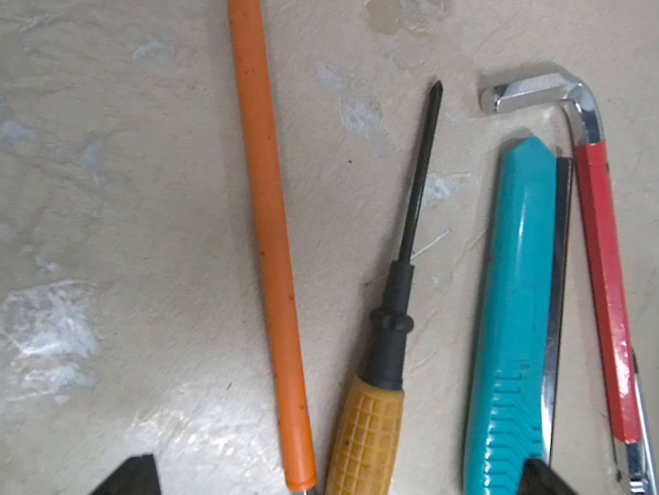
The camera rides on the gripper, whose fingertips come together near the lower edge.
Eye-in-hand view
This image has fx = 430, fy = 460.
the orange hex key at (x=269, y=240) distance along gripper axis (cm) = 6.7
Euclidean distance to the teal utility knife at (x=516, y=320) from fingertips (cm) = 10.5
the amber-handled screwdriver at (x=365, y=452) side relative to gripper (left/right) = right
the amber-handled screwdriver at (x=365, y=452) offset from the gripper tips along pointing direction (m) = 0.039
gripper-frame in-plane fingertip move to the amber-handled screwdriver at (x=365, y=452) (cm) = right 1.2 / down 3.9
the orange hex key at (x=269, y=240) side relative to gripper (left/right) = left
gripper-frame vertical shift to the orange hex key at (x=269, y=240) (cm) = up 2.3
